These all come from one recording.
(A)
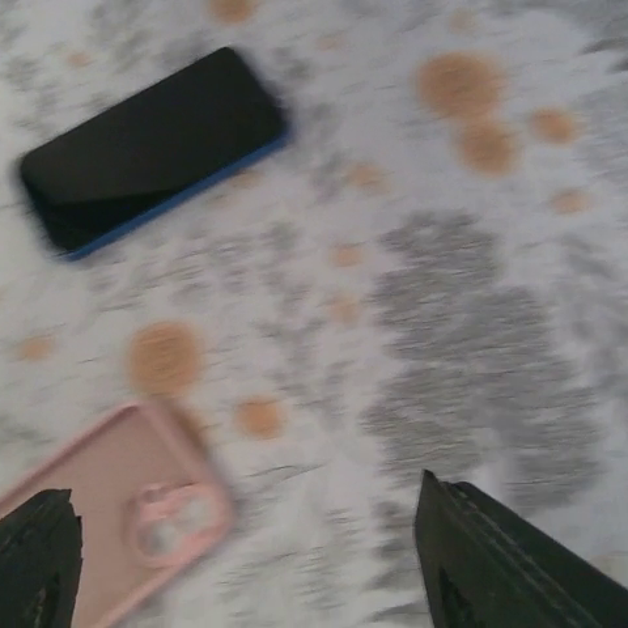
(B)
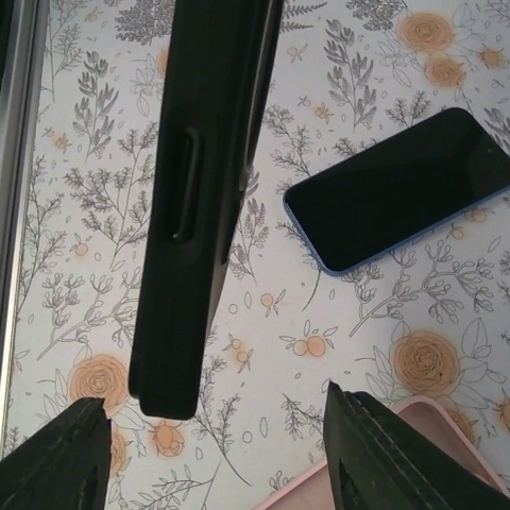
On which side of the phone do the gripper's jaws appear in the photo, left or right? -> Left
